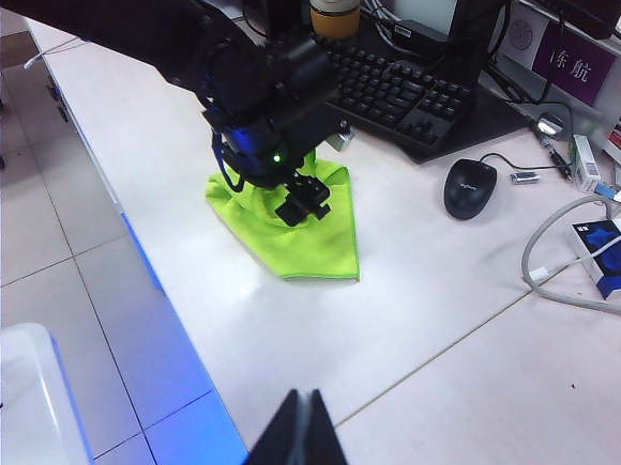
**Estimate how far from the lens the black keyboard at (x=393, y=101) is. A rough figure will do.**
0.72 m

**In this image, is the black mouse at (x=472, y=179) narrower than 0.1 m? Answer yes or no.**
yes

